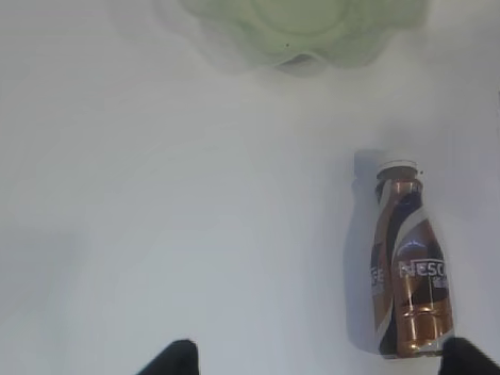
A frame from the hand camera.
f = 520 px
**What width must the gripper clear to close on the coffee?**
I'd put it at 55 mm.

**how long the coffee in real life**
Somewhere around 153 mm.

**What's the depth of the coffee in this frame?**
Maybe 384 mm.

